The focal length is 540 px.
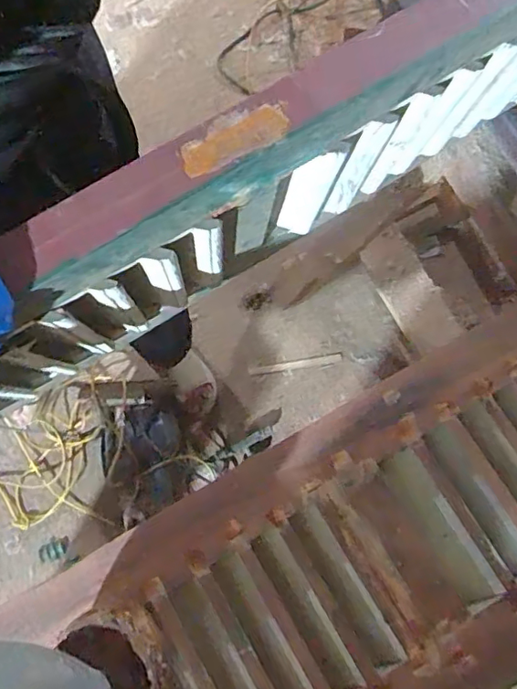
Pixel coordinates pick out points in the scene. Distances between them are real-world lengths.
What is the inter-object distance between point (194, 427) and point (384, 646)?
0.779m

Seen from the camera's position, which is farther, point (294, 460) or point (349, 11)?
point (349, 11)

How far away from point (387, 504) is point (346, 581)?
0.078 m

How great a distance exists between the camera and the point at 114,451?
1.110 meters

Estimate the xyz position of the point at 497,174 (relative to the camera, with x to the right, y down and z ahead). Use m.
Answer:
(0.312, -0.221, 0.707)

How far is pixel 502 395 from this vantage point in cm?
53.6

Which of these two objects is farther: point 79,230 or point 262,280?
point 262,280

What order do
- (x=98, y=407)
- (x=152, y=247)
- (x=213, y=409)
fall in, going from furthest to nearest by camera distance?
(x=213, y=409) > (x=98, y=407) > (x=152, y=247)

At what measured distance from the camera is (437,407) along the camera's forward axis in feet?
1.735

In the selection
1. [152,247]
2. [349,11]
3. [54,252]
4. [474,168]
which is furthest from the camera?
[349,11]

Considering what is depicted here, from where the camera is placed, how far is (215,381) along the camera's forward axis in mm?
1255

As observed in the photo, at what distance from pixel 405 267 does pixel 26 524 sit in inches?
39.57

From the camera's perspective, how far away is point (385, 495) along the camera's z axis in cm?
50.8

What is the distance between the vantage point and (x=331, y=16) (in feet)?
4.737

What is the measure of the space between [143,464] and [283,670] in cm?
69.9

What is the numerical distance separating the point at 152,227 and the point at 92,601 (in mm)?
355

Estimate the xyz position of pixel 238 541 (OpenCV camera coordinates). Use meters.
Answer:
(-0.018, 0.182, 0.500)

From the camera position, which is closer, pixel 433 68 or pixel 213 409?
pixel 433 68

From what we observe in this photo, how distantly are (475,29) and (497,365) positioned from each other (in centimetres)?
31.3

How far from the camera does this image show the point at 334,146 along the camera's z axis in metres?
0.394

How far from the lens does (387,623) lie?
483 millimetres

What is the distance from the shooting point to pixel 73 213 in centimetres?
31.2

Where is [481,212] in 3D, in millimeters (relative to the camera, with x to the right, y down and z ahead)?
(308, -182, 747)
